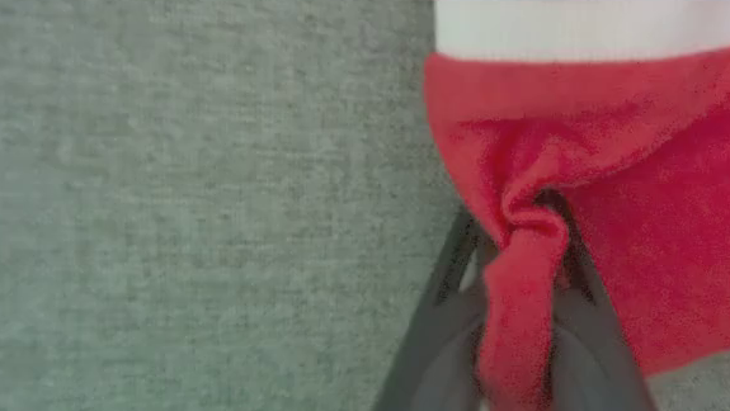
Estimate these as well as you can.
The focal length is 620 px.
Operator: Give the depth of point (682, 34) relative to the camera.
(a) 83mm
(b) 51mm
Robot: a
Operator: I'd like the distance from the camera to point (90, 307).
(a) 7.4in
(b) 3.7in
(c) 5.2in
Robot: b
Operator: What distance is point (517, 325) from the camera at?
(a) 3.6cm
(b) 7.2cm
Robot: b
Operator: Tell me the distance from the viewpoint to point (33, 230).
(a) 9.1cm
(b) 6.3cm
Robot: a
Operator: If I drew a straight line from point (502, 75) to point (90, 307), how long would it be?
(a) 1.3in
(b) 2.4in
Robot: b
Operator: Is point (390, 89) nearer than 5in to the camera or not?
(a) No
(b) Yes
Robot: b
